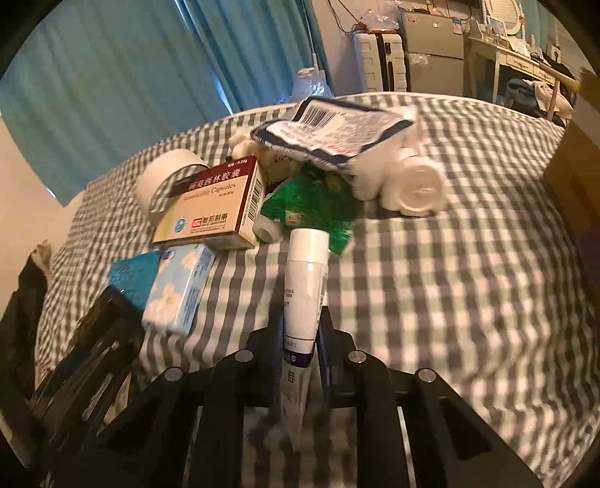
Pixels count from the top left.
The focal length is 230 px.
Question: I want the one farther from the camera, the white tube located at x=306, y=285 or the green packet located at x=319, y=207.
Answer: the green packet

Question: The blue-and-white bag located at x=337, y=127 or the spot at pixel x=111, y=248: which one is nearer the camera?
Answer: the blue-and-white bag located at x=337, y=127

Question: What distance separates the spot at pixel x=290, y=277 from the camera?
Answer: 11 cm

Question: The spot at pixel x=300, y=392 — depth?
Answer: 11 cm

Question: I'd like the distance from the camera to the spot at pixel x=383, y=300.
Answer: 14 cm

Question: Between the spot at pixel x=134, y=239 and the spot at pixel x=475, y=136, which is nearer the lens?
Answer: the spot at pixel x=475, y=136

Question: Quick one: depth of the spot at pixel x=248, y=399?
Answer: 7 cm

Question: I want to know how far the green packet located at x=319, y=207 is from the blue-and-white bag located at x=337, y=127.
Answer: 7 cm

